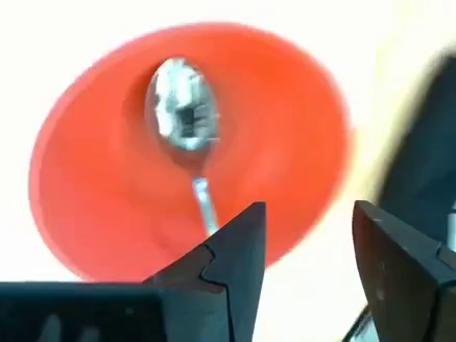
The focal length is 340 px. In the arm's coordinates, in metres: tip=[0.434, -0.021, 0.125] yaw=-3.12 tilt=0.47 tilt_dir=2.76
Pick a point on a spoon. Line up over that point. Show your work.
Spoon: at (184, 113)
Going straight down, the gripper lands at: (220, 109)
Gap right in the picture ~ -0.021 m
Gap up in the picture ~ 0.003 m
Picture right, in the arm's axes = (cos(yaw), sin(yaw)) = (cos(-3.12), sin(-3.12)) = (-1.000, -0.022)
Picture up, in the arm's axes = (-sin(yaw), cos(yaw)) = (0.022, -1.000)
Move = gap right * picture right + gap up * picture up = -0.021 * (-1.000, -0.022) + 0.003 * (0.022, -1.000) = (0.021, -0.003) m
New position = tip + move = (0.434, -0.021) + (0.021, -0.003) = (0.455, -0.024) m
Distance to move = sqrt(0.021**2 + (-0.003)**2) = 0.021 m
Lined up before the move (within 0.02 m)? 0.021 >= 0.02, so no
